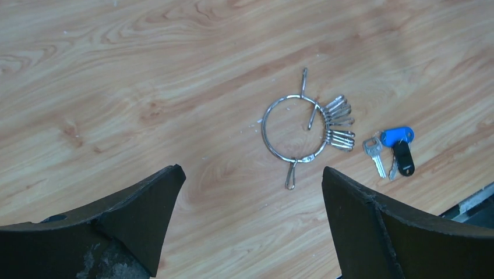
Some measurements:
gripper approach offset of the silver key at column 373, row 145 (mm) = 119
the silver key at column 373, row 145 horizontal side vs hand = right
